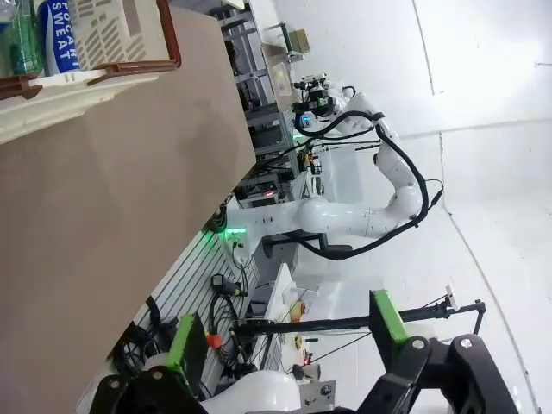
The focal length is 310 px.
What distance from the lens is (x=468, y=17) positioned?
3.099m

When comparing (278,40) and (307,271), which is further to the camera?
(307,271)

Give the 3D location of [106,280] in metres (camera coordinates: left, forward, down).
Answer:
(0.271, 0.440, 0.109)

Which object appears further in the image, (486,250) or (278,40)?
(486,250)

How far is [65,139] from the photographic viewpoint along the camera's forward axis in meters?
0.387

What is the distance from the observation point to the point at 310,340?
157.6cm

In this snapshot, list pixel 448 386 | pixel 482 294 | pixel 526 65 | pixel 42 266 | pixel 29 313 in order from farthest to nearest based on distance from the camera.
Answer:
pixel 526 65 > pixel 482 294 > pixel 42 266 > pixel 29 313 > pixel 448 386

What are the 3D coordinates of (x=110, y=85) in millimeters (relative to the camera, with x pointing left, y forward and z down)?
(178, 285, -136)

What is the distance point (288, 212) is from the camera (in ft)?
3.639

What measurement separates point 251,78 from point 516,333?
329.8 centimetres

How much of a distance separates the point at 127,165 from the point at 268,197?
2628 millimetres

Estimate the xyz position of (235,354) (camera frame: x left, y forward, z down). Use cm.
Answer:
(14.2, 98.9, 48.5)

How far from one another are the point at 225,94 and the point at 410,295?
2980 mm

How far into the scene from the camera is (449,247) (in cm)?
354.3

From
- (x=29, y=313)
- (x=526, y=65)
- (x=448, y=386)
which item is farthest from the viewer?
(x=526, y=65)

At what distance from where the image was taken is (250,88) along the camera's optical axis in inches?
158.63

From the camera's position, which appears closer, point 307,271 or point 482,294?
point 482,294

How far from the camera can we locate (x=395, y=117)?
403.3 cm

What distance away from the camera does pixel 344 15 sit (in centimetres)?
359.0

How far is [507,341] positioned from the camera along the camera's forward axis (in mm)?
2013

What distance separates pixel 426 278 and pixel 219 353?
118.08 inches

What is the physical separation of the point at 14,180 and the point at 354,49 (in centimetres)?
433.9

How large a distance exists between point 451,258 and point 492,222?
98.7 centimetres
